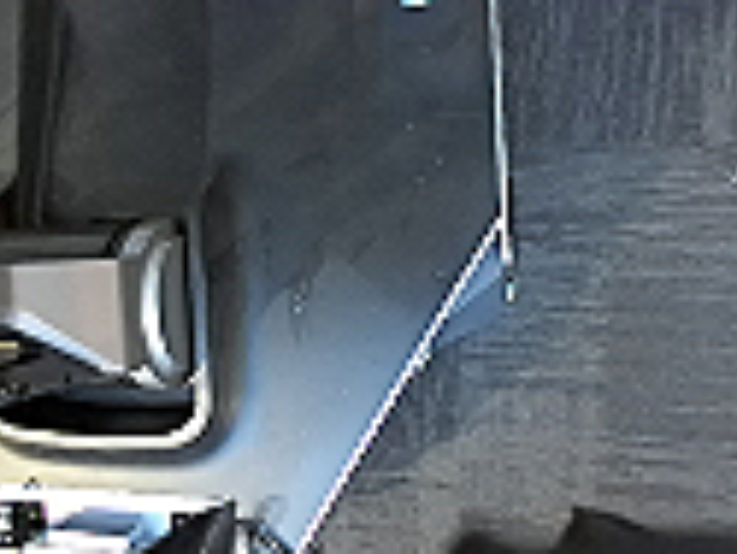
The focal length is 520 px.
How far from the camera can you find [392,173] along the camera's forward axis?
409mm

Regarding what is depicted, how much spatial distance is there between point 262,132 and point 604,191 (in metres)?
0.44

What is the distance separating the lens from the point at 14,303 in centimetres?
25.1

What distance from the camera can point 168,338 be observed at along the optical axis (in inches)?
14.04

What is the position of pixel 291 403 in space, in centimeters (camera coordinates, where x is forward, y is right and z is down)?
(41.0, -6.2, 10.2)

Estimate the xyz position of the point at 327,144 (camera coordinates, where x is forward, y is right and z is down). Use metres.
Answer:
(0.416, -0.034, -0.107)

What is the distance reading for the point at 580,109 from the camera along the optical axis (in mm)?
657

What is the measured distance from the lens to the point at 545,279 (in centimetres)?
68.0

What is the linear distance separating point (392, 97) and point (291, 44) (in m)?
0.10

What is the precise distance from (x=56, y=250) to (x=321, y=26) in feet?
0.90

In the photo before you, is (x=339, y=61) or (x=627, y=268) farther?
(x=627, y=268)

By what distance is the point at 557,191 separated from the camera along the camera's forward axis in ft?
2.20

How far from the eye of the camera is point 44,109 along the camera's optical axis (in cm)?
47.8

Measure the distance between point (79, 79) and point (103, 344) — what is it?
1.067 ft

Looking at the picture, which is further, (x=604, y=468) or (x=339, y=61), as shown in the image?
(x=604, y=468)

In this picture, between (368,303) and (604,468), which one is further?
(604,468)

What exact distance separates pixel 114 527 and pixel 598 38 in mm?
740

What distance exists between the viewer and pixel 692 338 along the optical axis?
670mm

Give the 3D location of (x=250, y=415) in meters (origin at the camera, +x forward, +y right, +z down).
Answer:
(0.413, -0.097, 0.114)

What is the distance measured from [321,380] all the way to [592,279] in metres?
0.42

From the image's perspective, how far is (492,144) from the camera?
402 millimetres
